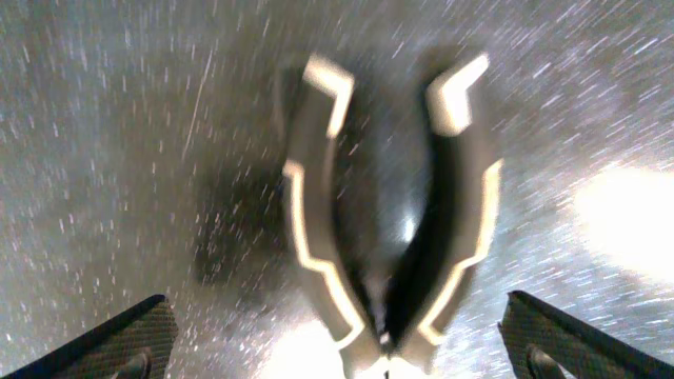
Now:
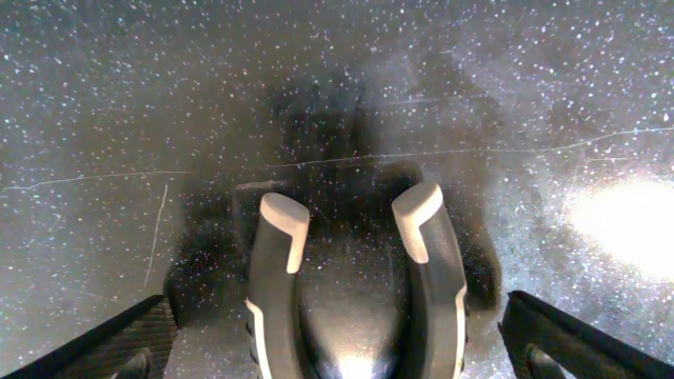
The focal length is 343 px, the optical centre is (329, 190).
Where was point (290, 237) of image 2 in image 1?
[334, 95]
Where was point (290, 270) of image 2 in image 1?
[331, 130]
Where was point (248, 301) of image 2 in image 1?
[288, 165]
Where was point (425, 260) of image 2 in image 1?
[465, 131]
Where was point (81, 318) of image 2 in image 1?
[120, 186]
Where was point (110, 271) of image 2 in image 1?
[150, 139]
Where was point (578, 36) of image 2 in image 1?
out of view
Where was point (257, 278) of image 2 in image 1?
[299, 140]
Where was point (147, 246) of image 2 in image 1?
[189, 116]
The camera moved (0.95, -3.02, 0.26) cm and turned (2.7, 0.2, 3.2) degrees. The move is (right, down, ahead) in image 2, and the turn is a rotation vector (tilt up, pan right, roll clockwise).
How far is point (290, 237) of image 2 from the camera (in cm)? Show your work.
Match in image 1: (334, 95)
Lens distortion: small
With the camera's turn undone = (334, 95) rotated by (-2.7, -0.2, -3.2) degrees = (328, 112)
Parallax in y = 112 - 237 = -125 px
Pixels from centre = 112 - 190 = -78 px
Depth = (focal length * move down - pixels from centre * move ahead) / parallax = (343 * (-3.02) - (-78) * 0.26) / (-125) = (-1035.86 - (-20.28)) / (-125) = -1015.58 / (-125) = 8.1 cm
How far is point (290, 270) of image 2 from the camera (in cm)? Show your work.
Match in image 1: (331, 130)
Lens distortion: small
With the camera's turn undone = (331, 130) rotated by (-2.7, -0.2, -3.2) degrees = (327, 147)
Parallax in y = 147 - 270 = -123 px
Pixels from centre = 147 - 190 = -43 px
Depth = (focal length * move down - pixels from centre * move ahead) / parallax = (343 * (-3.02) - (-43) * 0.26) / (-123) = (-1035.86 - (-11.18)) / (-123) = -1024.68 / (-123) = 8.3 cm
